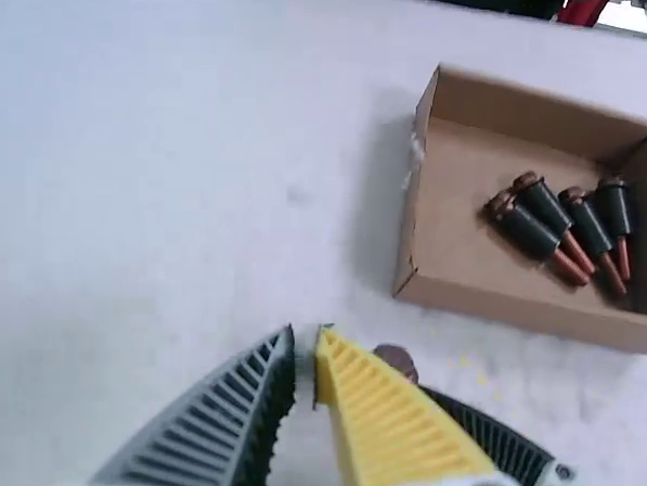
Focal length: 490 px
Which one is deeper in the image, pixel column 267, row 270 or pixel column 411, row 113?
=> Pixel column 411, row 113
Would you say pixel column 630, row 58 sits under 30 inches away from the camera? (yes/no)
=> Yes
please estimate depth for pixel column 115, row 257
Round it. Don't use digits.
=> Ten inches
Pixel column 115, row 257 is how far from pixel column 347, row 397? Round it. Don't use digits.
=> Eight inches
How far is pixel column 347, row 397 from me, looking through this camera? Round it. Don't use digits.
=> Four inches
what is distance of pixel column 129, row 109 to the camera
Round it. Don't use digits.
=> Twelve inches
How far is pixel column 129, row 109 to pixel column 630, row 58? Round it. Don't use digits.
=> Sixteen inches
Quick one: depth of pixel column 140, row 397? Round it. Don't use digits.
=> Nine inches
